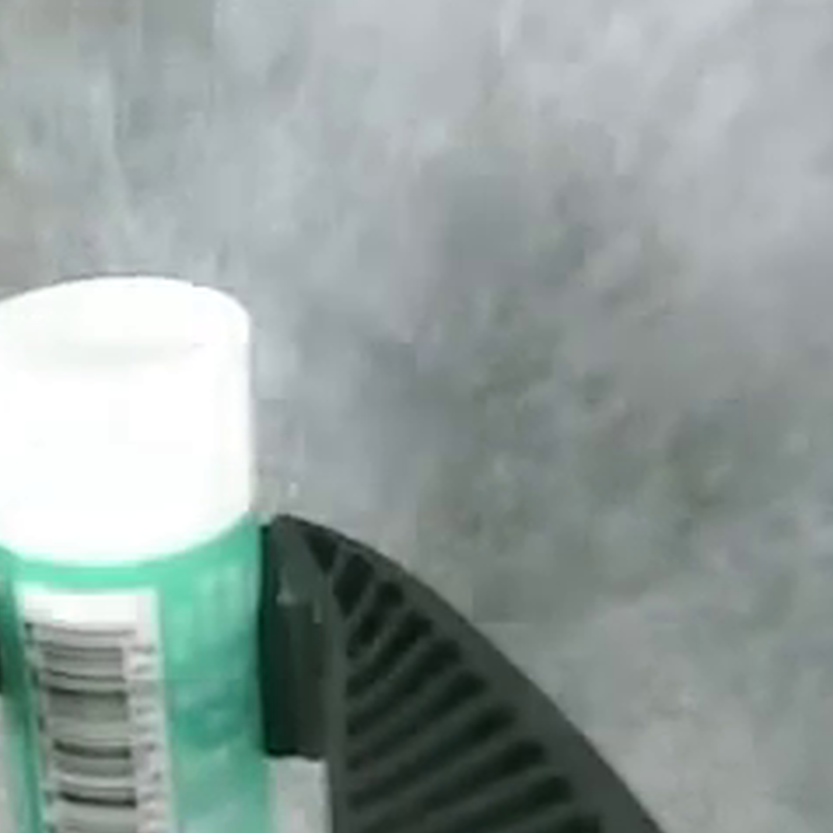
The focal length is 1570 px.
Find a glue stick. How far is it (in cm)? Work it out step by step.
Location: (103, 390)
Endpoints: (4, 710), (256, 698)
Apparent size = sqrt((256 - 4)^2 + (710 - 698)^2) = 252 px
Physical size: about 1.9 cm
Distance from the camera = focal length * physical size / apparent size = 1570 * 1.9 / 252 = 11.8 cm
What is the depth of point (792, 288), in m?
0.198
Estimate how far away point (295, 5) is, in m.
0.194
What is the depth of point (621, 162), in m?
0.196
